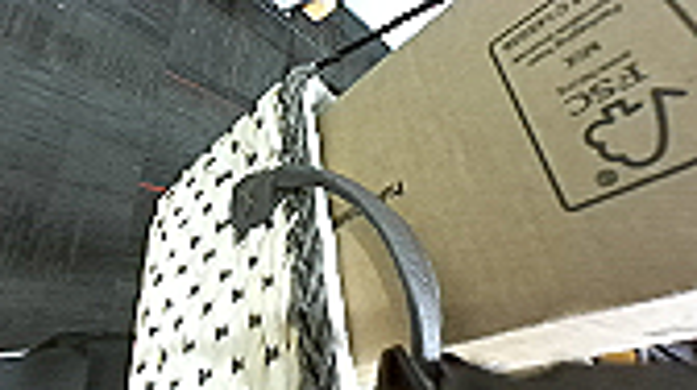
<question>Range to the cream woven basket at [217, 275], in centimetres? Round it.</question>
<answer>22 centimeters</answer>
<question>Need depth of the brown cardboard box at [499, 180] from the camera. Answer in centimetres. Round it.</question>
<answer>15 centimeters</answer>
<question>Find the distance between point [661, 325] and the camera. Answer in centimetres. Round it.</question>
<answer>13 centimeters</answer>
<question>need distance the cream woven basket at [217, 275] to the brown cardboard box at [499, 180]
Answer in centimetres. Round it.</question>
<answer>16 centimeters</answer>
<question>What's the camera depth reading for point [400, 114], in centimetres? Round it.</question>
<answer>19 centimeters</answer>
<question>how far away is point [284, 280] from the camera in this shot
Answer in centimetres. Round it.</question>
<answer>18 centimeters</answer>
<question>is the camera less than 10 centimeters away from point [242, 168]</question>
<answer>no</answer>
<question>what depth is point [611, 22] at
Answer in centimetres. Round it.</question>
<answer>13 centimeters</answer>
